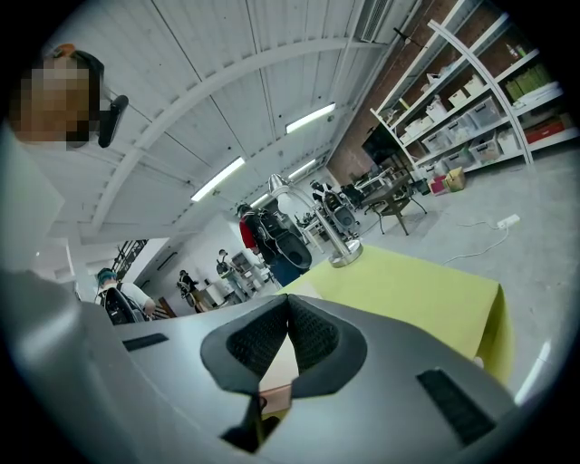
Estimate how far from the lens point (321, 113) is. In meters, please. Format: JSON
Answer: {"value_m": 2.270}
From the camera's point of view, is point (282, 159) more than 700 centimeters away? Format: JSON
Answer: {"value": false}
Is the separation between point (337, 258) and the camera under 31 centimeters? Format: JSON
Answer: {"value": false}
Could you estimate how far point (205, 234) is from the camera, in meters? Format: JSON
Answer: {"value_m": 4.098}
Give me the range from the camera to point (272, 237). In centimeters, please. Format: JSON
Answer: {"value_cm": 142.8}
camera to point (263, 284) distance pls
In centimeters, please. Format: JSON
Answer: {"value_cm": 391.1}
